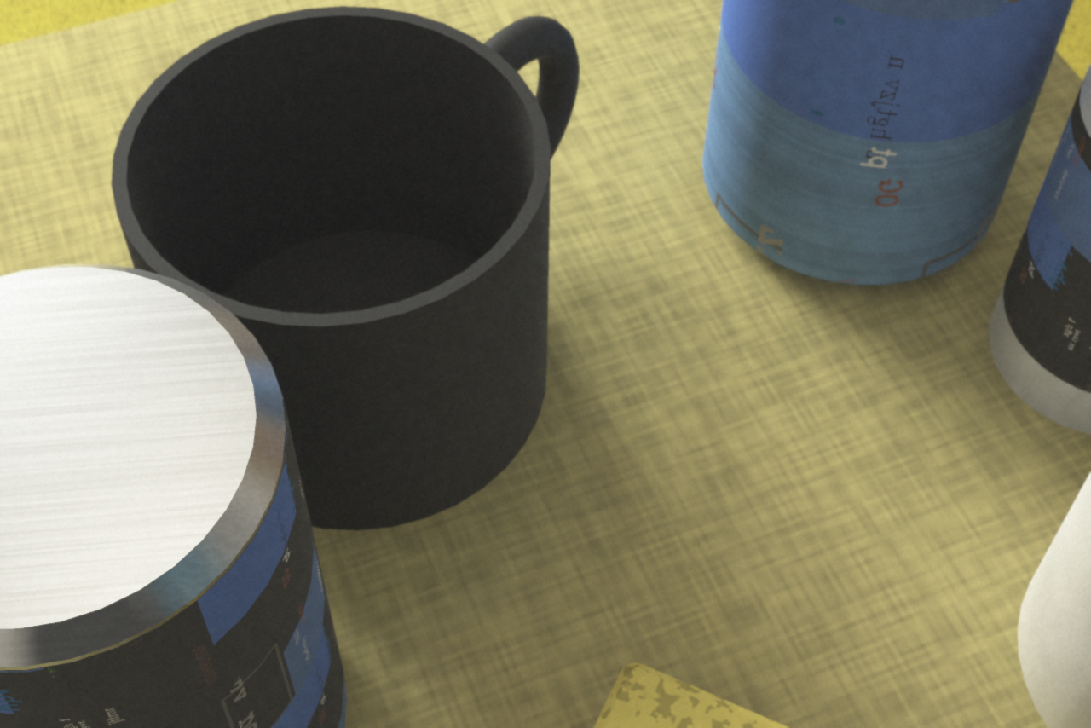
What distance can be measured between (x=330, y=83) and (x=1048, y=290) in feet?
0.558

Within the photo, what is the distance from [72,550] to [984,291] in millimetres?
253

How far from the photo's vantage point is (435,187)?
1.261ft

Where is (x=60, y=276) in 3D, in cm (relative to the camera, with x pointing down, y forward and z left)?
(-1.4, 25.7, 8.0)

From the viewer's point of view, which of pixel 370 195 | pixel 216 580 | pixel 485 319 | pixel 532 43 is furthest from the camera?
pixel 370 195

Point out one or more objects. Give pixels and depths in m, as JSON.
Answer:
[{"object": "mug", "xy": [362, 217], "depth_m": 0.399}]

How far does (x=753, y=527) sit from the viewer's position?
35.7 centimetres

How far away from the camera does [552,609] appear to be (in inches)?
13.55

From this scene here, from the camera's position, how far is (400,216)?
0.397 metres

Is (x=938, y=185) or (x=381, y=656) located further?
(x=938, y=185)

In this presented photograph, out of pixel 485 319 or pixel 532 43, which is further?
pixel 532 43

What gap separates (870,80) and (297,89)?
0.129 m

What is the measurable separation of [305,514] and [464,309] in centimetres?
5.9

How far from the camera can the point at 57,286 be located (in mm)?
256

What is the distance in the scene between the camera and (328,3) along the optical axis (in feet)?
1.509

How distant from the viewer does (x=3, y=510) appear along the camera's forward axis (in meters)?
0.231

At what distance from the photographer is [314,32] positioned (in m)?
0.348

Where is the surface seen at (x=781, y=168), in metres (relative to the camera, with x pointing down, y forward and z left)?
(-0.046, 0.371, -0.056)
